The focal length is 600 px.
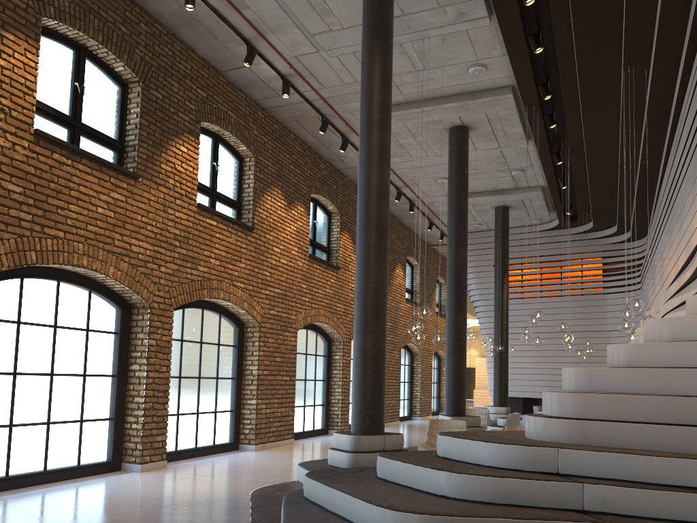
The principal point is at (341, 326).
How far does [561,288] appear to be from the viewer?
702 inches

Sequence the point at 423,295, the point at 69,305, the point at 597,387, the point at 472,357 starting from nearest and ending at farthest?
the point at 597,387, the point at 69,305, the point at 423,295, the point at 472,357

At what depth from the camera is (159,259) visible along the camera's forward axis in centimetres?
830

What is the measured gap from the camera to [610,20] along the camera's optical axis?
735 cm

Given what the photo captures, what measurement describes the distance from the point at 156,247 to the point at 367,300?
131 inches

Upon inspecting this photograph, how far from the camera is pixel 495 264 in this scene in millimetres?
15901

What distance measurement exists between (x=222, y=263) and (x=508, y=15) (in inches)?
212

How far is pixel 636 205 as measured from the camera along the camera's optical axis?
44.5 feet

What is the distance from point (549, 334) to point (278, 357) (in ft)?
32.8

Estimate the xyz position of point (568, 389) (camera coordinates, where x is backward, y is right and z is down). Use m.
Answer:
(-4.37, 1.65, 0.46)

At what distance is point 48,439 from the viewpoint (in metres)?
7.01

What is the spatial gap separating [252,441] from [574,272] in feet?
38.9

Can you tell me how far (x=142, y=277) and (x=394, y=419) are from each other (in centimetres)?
1102

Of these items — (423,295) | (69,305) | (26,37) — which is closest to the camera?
(26,37)

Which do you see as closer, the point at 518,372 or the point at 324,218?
the point at 324,218

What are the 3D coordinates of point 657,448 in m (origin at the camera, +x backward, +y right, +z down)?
(-3.77, 1.98, 0.77)

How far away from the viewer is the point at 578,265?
1907cm

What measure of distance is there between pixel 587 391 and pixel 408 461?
1.36 meters

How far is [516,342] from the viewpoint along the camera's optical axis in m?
18.7

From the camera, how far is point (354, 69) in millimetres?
9404

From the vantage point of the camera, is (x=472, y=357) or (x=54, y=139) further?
(x=472, y=357)

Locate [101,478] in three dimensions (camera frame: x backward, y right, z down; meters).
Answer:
(-7.37, -2.95, 1.87)

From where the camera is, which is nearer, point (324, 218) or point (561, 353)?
point (324, 218)
